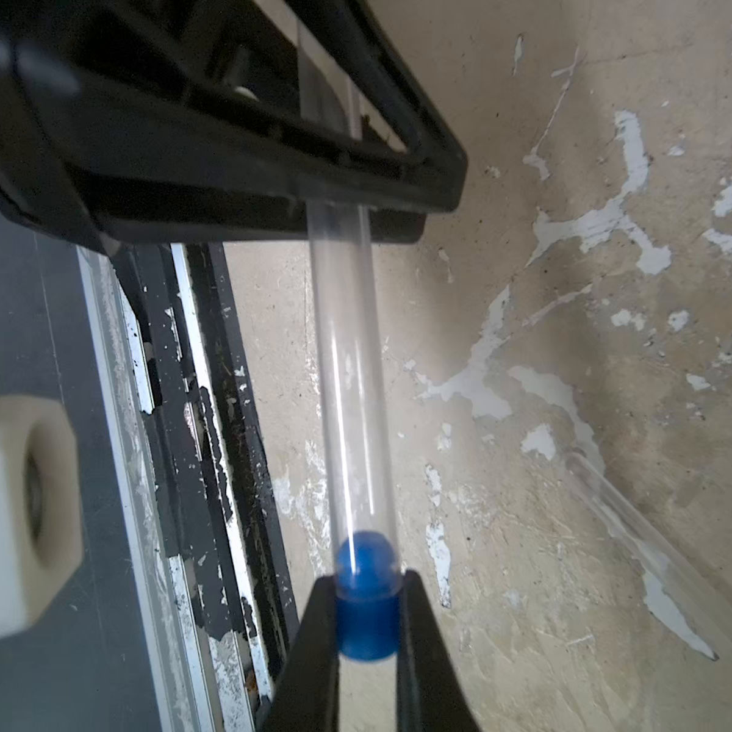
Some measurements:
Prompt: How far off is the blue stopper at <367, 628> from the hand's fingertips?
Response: 1.3 cm

